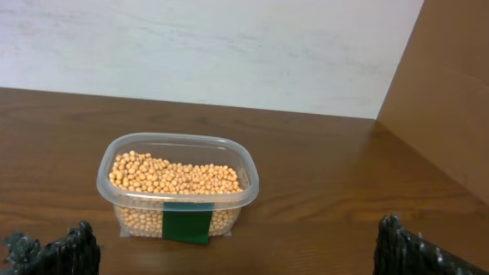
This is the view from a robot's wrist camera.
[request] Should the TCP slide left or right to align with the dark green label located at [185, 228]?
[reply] left
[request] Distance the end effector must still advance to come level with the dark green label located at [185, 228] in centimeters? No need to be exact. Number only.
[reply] 15
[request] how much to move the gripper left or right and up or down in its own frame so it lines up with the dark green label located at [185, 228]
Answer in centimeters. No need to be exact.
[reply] left: 5, down: 11
